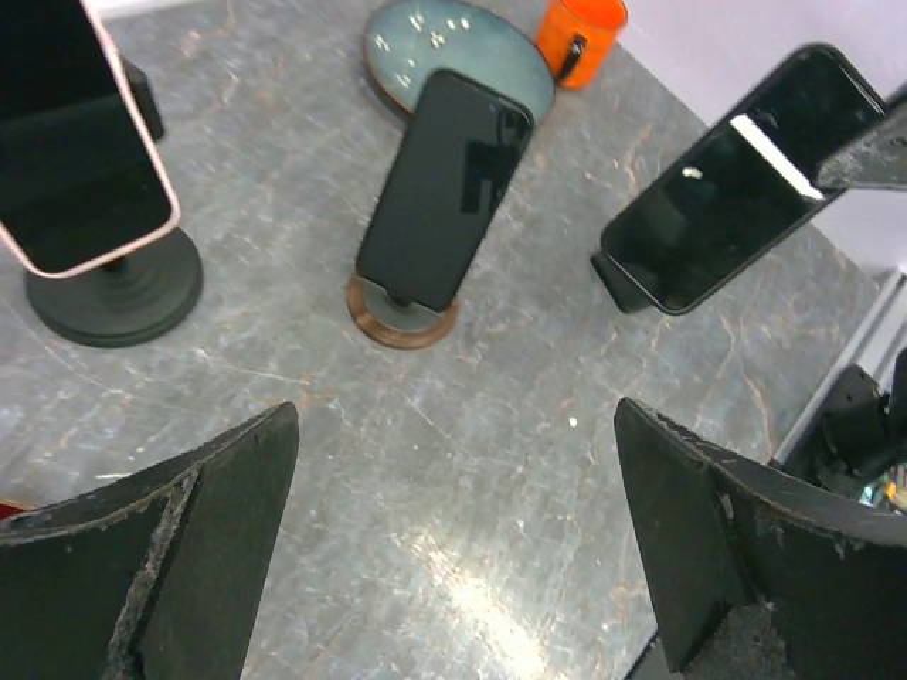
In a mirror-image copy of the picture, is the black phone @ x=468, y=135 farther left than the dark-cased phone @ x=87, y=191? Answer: yes
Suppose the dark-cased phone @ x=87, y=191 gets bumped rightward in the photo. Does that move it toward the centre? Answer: yes
